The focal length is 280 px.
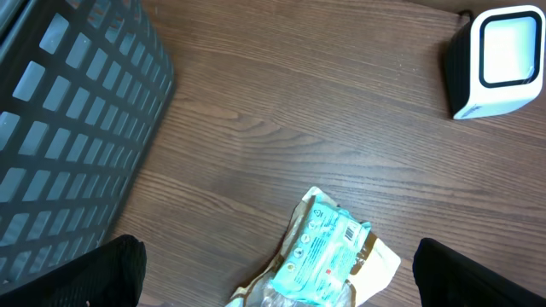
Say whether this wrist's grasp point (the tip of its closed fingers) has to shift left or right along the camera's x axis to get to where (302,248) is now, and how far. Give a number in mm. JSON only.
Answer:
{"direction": "right", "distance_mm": 36}

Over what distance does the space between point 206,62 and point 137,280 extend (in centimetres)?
38.8

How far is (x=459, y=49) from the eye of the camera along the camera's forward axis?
14.23 inches

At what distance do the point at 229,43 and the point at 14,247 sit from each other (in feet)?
1.166

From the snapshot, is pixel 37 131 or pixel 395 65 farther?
pixel 395 65

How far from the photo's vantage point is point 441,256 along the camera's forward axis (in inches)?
3.15

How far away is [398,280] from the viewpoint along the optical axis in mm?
371

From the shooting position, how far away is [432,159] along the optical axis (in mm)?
393

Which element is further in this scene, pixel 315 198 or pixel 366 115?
pixel 366 115

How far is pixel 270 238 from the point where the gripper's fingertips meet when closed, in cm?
30.3

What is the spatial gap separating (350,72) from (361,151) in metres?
0.121

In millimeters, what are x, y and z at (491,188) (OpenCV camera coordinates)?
(305, 47, 384)

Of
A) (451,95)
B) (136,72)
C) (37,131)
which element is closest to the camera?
(37,131)

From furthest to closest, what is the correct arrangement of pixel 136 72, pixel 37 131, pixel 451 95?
1. pixel 451 95
2. pixel 136 72
3. pixel 37 131

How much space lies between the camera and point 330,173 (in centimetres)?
39.6

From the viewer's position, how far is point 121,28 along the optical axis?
0.241 m

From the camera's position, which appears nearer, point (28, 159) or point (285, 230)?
point (28, 159)

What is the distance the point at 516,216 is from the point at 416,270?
403mm

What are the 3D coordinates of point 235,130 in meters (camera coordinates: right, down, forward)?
(-0.058, -0.036, 0.412)

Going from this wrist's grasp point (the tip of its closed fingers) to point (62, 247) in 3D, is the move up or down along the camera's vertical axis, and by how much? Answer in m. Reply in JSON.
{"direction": "down", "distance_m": 0.061}

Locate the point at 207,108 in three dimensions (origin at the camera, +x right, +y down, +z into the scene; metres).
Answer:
(-0.100, -0.069, 0.419)

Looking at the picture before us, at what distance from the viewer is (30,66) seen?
176 mm

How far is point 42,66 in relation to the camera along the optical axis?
7.20 inches

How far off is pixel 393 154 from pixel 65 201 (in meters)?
0.395

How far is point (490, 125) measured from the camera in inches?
15.62

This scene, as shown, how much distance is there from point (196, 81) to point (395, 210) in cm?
34.8

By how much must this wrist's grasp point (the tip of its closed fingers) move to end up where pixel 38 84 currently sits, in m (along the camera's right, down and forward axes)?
(-0.159, -0.081, 0.091)
